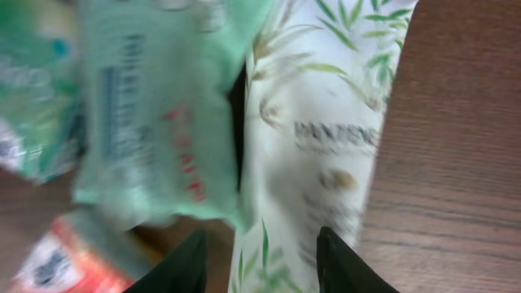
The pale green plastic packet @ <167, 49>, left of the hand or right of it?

left

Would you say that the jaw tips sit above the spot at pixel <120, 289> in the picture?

Yep.

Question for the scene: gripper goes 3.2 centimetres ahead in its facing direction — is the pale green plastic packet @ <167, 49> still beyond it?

Nope.

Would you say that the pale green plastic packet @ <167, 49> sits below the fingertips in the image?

Nope.

